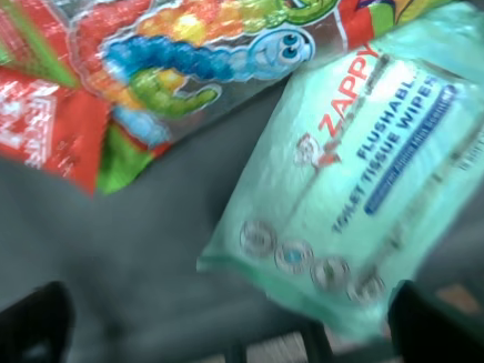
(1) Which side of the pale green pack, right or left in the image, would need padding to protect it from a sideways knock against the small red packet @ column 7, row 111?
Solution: Left
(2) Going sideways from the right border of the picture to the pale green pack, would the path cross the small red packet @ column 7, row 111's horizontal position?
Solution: No
